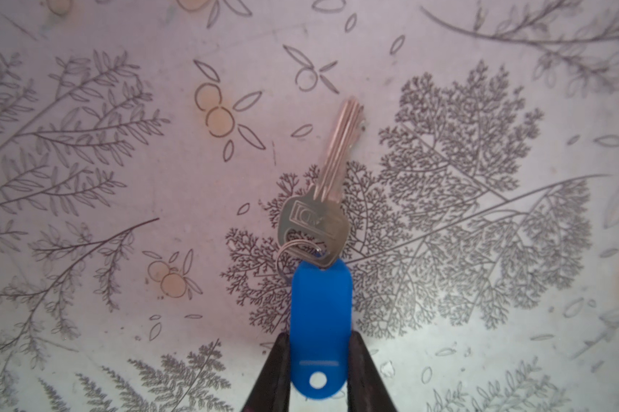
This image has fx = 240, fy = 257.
Sighting down the gripper, is the blue tag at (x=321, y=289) within 2 inches of that line? Answer: yes
